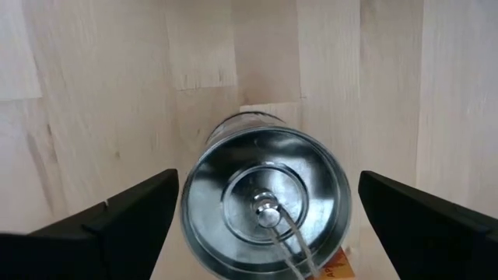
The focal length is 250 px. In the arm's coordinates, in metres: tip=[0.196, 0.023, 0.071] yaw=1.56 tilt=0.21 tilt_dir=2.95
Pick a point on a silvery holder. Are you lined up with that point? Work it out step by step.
Silvery holder: at (264, 204)
Going straight down, the gripper lands at: (272, 183)
Gap right in the image ~ -0.004 m
Gap up in the image ~ -0.007 m
Image right, in the arm's axes = (cos(yaw), sin(yaw)) = (cos(1.56), sin(1.56)) = (0.011, 1.000)
Image up, in the arm's axes = (-sin(yaw), cos(yaw)) = (-1.000, 0.011)
Move = gap right * image right + gap up * image up = -0.004 * (0.011, 1.000) + (-0.007) * (-1.000, 0.011) = (0.007, -0.004) m
Target = tip + move = (0.196, 0.023) + (0.007, -0.004) = (0.203, 0.019) m
Length of the move = sqrt(0.007**2 + (-0.004)**2) = 0.008 m
Lined up (within 0.02 m)? 0.008 < 0.02, so yes
